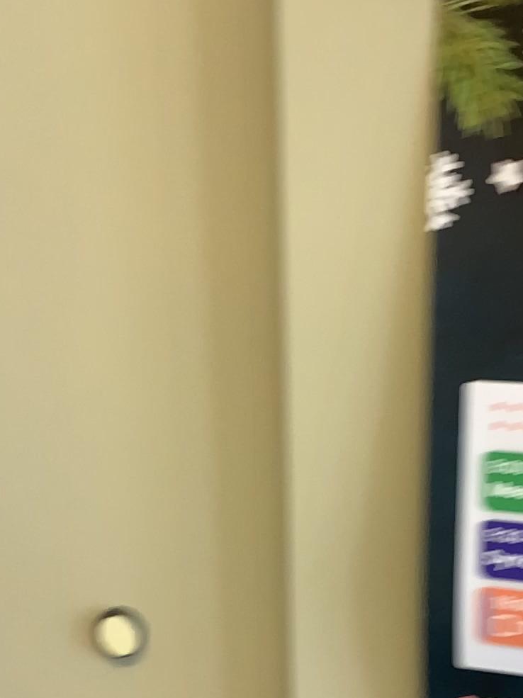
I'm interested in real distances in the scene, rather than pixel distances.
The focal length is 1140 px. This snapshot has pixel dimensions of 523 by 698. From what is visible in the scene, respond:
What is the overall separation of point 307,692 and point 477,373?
0.55ft

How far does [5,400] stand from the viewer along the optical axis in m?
0.56

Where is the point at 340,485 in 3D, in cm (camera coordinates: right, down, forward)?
(3, 6, 50)

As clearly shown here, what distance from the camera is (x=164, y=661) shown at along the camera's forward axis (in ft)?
1.83

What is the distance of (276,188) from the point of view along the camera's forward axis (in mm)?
484

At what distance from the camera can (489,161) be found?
434 millimetres

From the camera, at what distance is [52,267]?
54cm

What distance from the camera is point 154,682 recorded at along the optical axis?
1.84 ft

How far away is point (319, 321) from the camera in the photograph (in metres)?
0.48

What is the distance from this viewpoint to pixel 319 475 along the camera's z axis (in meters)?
0.49

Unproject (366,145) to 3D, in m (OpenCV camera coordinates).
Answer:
(0.04, -0.08, 0.46)

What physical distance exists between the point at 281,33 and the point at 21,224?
0.16 metres

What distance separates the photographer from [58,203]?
53cm

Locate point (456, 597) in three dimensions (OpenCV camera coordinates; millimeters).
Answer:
(81, 103, 463)

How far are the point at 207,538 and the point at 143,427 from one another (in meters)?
0.06
